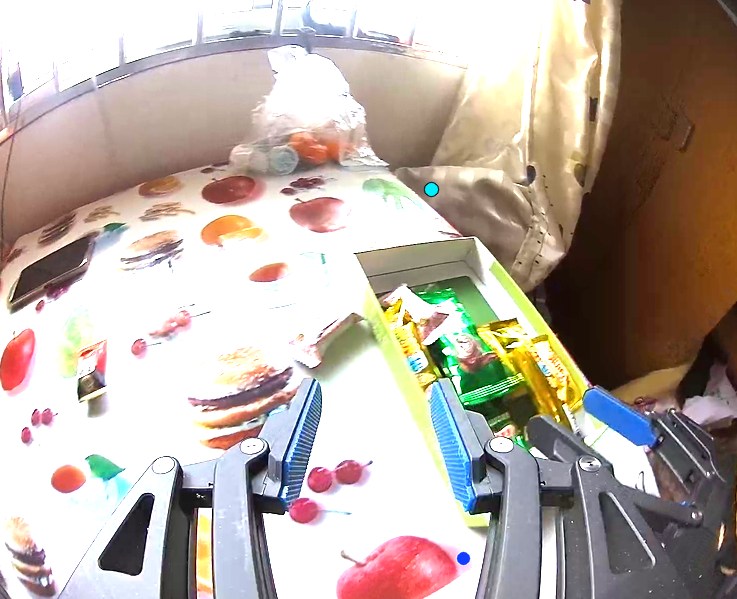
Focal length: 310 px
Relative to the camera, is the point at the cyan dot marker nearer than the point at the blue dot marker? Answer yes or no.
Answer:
No
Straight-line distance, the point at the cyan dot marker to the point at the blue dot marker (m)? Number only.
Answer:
0.634
